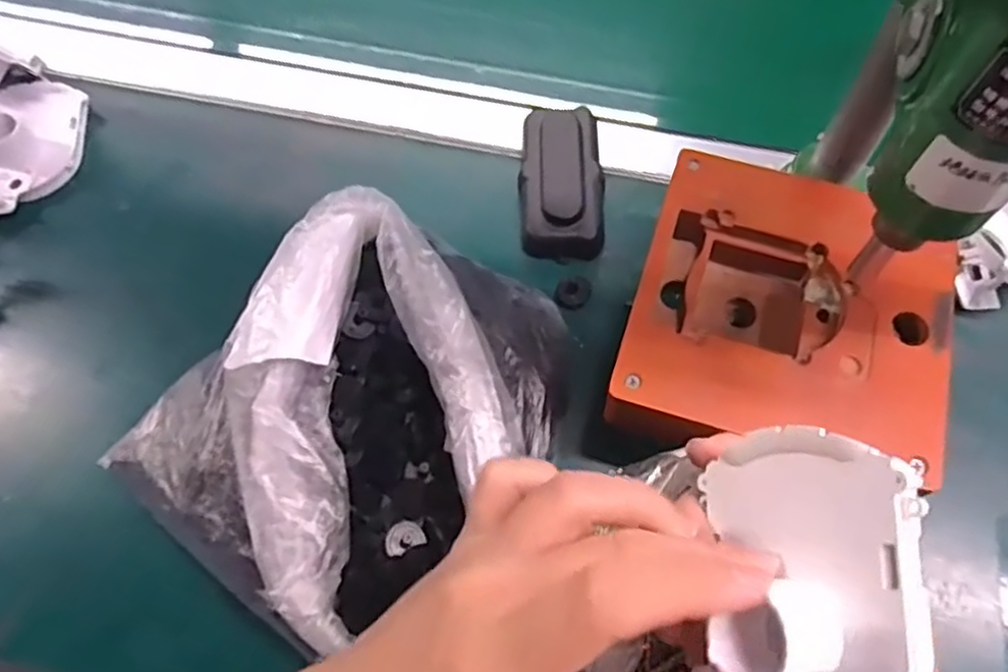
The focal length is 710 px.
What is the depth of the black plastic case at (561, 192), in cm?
44.6
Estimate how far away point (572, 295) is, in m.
0.42
